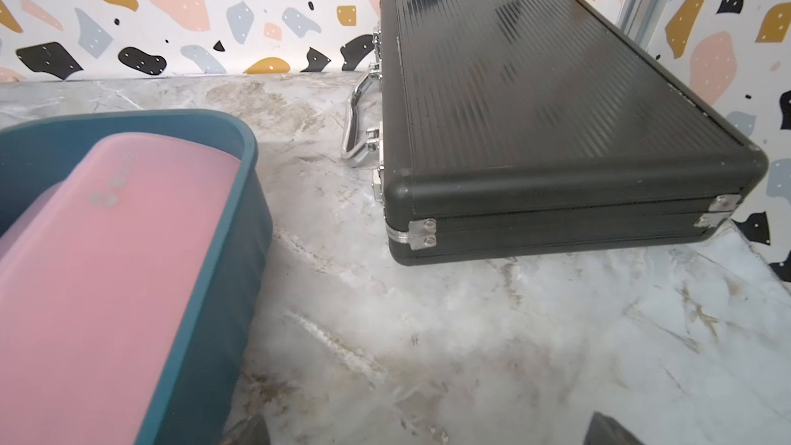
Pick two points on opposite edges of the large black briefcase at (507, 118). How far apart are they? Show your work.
Actual size ≈ 25.2 cm
Opposite edges: (346, 132), (704, 103)
Size in the image = √((704 − 346)² + (132 − 103)²) = 359 px
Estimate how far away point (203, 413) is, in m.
0.13
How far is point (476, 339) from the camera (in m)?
0.18
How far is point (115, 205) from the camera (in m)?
0.16
